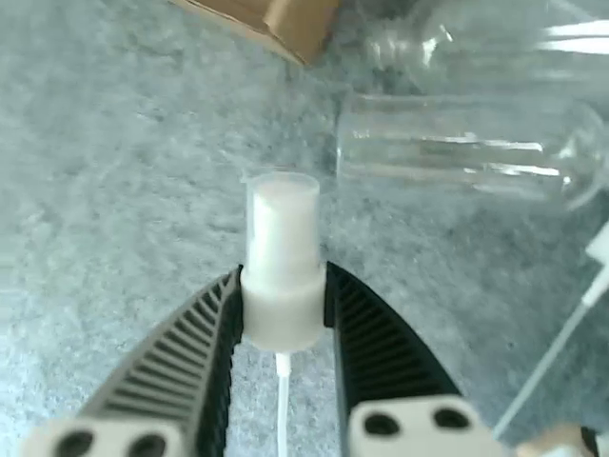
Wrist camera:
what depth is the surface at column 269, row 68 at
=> 19.2 centimetres.
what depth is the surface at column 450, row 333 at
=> 19.6 centimetres.
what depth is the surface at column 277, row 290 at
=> 11.8 centimetres.
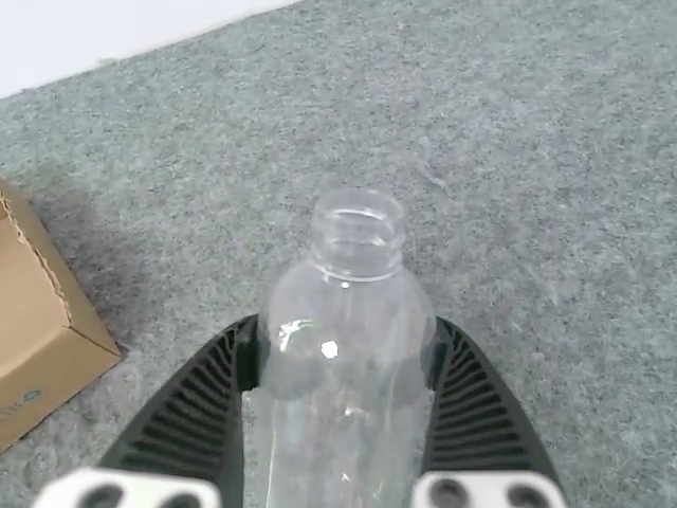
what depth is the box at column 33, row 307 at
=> 28.6 centimetres.
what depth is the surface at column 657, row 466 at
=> 20.4 centimetres.
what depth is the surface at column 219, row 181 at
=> 30.7 centimetres.
